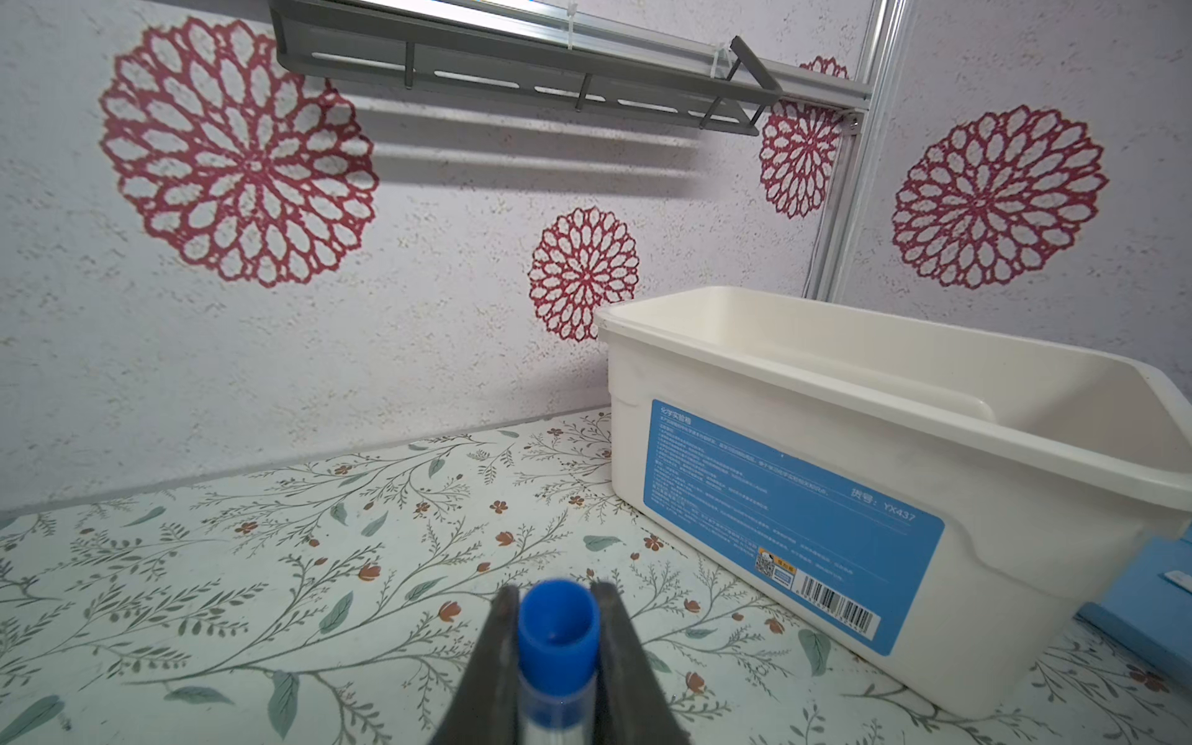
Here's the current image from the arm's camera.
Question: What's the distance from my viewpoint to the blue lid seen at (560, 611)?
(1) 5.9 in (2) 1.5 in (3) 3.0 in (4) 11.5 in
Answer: (3)

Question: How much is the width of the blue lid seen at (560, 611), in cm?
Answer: 1.3 cm

